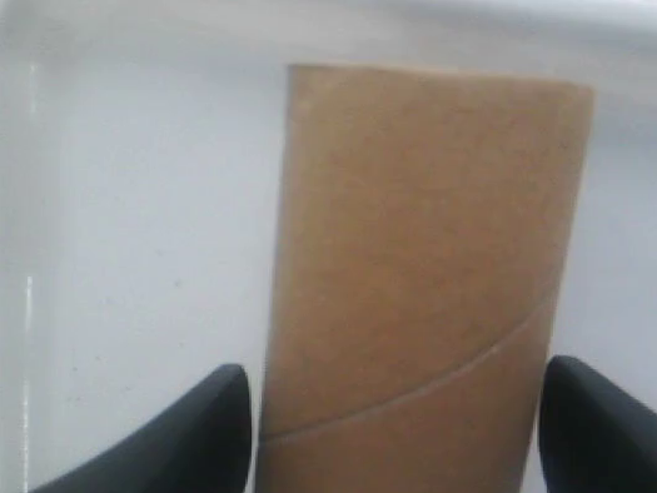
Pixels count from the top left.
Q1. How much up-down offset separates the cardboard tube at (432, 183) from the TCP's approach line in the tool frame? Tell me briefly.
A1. You need 5 cm up.

